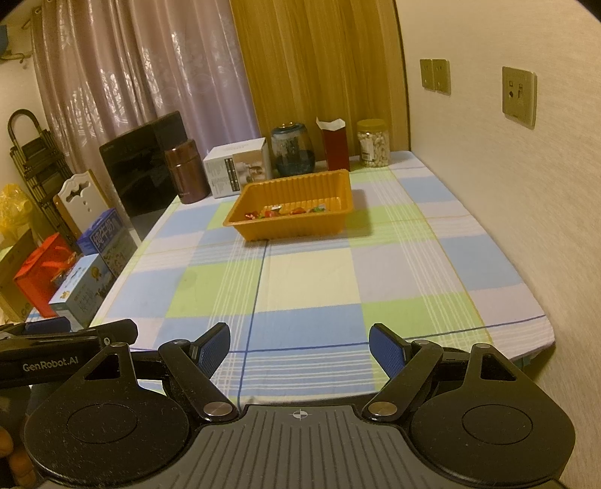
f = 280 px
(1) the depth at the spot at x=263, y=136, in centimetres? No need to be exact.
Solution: roughly 86 cm
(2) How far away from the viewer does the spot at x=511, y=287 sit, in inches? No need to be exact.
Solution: roughly 14 in
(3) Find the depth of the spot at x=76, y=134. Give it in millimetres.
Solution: roughly 1502 mm
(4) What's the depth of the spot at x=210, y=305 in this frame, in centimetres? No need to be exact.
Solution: roughly 48 cm
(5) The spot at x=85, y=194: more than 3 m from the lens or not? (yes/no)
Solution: no
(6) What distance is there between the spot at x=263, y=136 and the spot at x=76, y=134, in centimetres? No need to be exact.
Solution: roughly 183 cm
